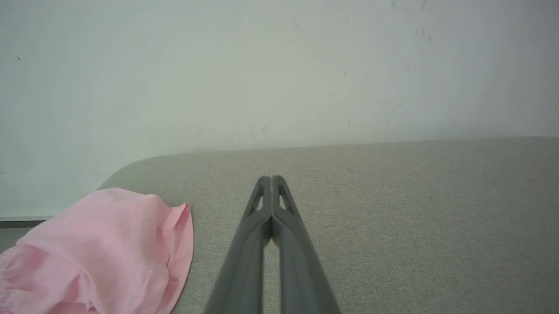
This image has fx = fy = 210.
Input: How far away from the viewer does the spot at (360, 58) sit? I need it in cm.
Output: Close to 47.6 centimetres.
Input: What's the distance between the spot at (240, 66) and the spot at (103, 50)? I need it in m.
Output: The distance is about 0.291 metres.
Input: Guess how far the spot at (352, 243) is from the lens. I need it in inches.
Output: It's about 9.5 inches away.
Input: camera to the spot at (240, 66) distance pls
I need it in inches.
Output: It's 18.8 inches away.
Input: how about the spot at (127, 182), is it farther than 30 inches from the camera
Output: Nope.
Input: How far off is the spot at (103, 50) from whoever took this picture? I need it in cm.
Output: 43.6 centimetres.
